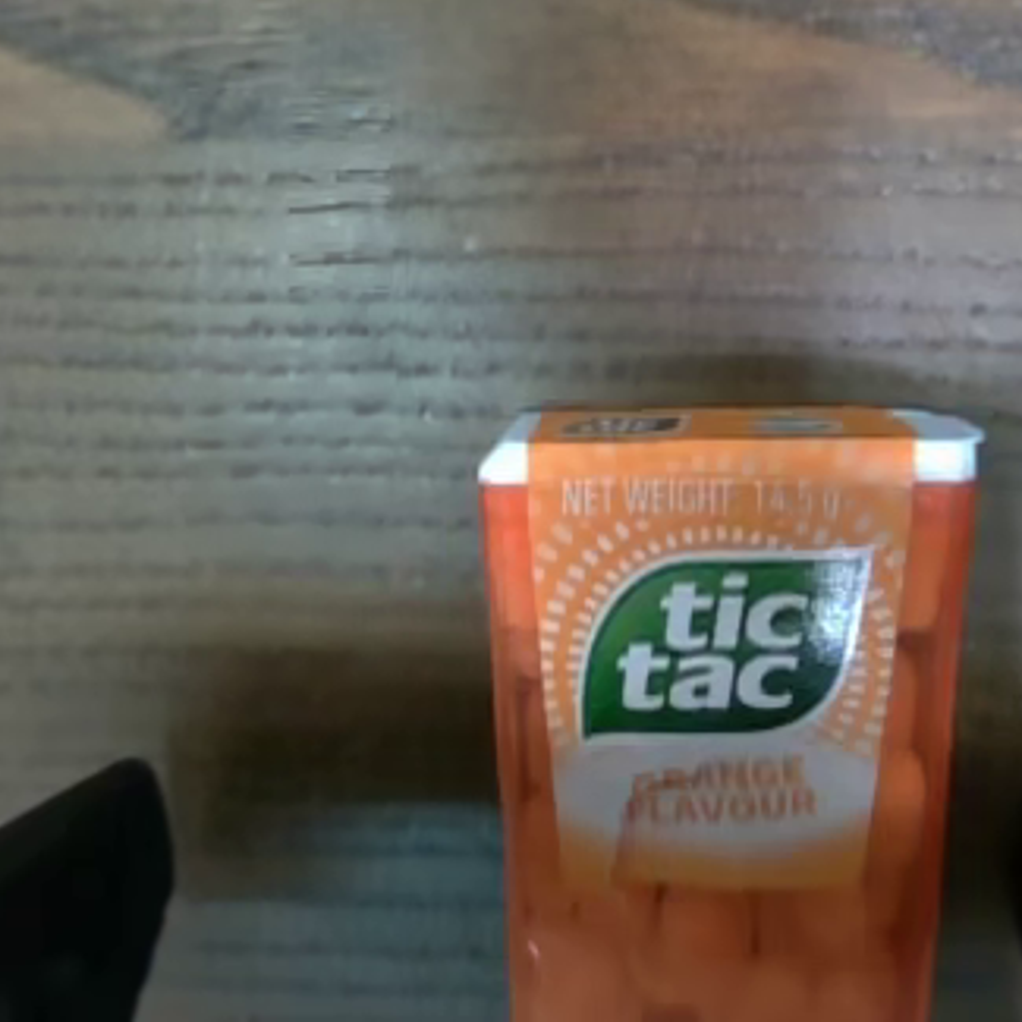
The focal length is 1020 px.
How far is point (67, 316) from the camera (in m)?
0.093
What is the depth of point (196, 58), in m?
0.088
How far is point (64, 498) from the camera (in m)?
0.096
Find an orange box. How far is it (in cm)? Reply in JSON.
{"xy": [727, 545], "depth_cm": 7.8}
